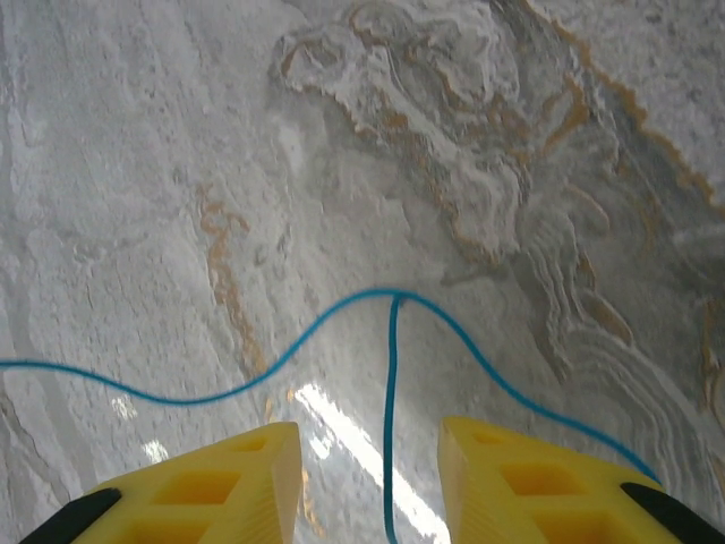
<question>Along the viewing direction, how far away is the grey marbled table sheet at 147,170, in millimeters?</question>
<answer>169 millimeters</answer>
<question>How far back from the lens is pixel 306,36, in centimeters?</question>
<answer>14.6 centimeters</answer>
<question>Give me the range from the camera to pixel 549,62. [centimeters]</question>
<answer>11.9 centimeters</answer>
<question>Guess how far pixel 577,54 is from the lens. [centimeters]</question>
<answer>11.7 centimeters</answer>
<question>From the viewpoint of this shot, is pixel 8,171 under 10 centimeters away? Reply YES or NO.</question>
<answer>NO</answer>
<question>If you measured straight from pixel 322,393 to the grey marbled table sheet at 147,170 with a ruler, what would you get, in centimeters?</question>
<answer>10.8 centimeters</answer>
